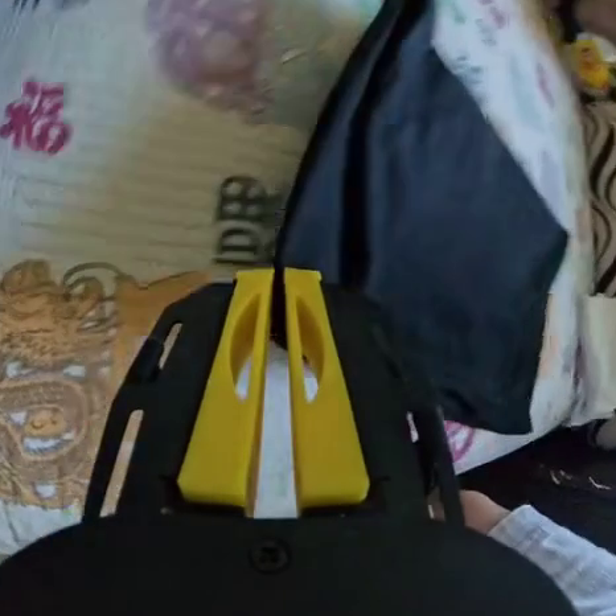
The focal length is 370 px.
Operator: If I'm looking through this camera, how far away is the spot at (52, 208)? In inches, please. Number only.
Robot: 6.5
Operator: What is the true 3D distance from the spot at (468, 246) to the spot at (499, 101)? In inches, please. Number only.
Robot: 10.1
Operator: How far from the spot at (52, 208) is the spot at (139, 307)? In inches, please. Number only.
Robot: 3.0
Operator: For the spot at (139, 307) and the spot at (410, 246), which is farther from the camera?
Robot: spot at (410, 246)
